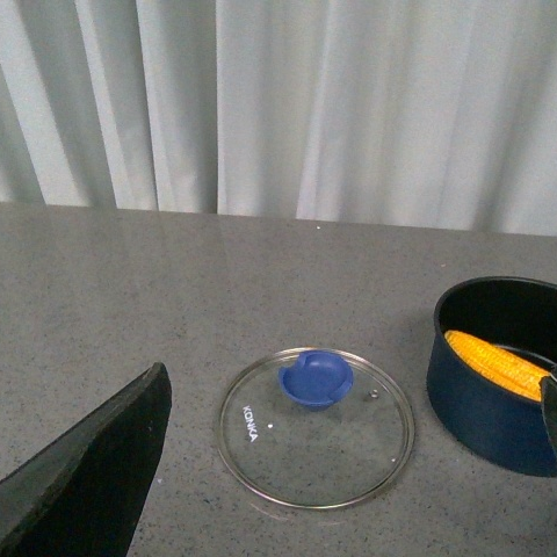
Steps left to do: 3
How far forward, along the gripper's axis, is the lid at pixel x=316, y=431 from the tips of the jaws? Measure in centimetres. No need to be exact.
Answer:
20
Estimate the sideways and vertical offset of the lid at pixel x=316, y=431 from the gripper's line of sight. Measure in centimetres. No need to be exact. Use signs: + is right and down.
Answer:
0, 23
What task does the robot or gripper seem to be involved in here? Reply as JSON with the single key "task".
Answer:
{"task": "handling a cooking pot and its lid"}
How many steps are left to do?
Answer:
There are 3 steps left to do.
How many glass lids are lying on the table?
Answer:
One glass lid
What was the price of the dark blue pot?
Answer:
The photo can't tell me what the pot cost.
